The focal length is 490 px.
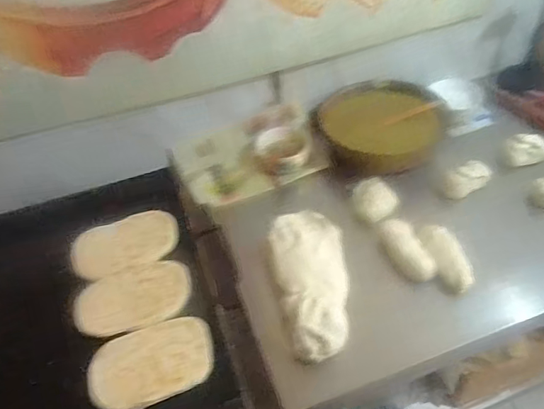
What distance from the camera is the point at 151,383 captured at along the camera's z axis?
626 mm

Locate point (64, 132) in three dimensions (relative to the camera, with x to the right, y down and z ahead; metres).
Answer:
(-0.411, -0.140, 1.011)

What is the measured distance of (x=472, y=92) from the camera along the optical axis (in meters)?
1.101

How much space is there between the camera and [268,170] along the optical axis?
1019mm

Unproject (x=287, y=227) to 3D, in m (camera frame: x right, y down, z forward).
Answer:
(0.027, 0.042, 0.847)

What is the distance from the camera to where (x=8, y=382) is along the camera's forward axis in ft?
4.084

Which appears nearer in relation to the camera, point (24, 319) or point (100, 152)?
point (100, 152)

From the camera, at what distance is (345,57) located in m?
1.085

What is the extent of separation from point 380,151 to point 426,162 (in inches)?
3.89

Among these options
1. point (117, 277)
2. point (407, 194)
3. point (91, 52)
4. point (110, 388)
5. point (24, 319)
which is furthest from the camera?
point (24, 319)

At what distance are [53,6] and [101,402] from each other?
591 mm

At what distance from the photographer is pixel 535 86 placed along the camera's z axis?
1223 mm

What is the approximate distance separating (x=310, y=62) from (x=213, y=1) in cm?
25.0

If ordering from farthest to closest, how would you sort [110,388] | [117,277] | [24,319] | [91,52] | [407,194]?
[24,319], [407,194], [91,52], [117,277], [110,388]

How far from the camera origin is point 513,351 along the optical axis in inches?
44.18

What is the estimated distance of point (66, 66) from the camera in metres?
0.875

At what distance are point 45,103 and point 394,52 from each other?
2.422 feet

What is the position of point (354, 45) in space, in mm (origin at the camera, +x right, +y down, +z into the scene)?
(174, -331, 1050)

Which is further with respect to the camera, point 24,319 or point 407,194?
point 24,319

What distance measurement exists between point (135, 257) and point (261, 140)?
400 millimetres

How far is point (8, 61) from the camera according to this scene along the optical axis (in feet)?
2.735

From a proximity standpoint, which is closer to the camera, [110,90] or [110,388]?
[110,388]

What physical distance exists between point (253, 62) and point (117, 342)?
23.56 inches
